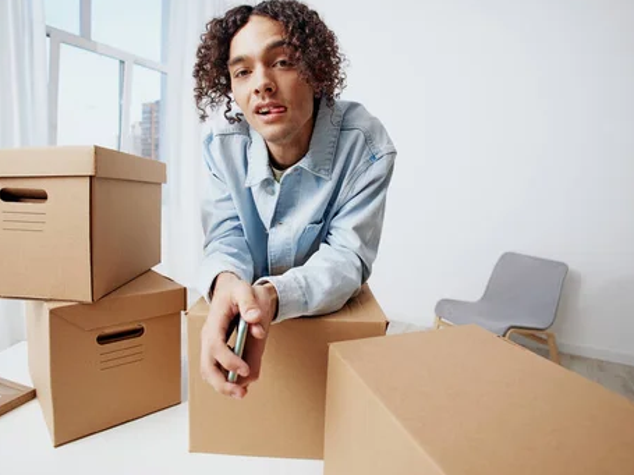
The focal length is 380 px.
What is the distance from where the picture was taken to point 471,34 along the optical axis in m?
2.26

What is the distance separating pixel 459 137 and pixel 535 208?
604 mm

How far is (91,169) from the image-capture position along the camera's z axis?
21.2 inches

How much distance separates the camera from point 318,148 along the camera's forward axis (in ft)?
2.38

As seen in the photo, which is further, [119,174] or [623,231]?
[623,231]

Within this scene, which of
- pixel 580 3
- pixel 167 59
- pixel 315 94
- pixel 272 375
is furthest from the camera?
pixel 167 59

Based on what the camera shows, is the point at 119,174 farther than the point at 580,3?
No

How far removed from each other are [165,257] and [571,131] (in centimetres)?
269

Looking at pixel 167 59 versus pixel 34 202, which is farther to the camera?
pixel 167 59

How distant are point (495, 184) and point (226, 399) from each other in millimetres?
2198

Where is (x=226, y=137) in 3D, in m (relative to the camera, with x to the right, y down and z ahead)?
(-0.19, -0.21, 0.78)

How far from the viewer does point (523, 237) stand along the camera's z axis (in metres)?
2.27

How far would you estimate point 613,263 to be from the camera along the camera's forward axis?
6.94 feet

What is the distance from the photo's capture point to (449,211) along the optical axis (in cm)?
243

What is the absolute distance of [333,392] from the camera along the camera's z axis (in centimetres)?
46

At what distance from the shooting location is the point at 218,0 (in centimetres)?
282

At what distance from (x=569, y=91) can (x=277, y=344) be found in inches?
91.5

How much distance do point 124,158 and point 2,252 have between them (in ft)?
0.81

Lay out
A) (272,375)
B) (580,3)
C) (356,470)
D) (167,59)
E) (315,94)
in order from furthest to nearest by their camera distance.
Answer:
(167,59) > (580,3) > (315,94) > (272,375) > (356,470)

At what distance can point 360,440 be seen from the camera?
387mm

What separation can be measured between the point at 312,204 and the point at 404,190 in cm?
192

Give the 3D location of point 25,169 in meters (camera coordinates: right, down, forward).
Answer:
(-0.45, -0.11, 0.55)

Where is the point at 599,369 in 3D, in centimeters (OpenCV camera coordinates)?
(147, 69, 208)
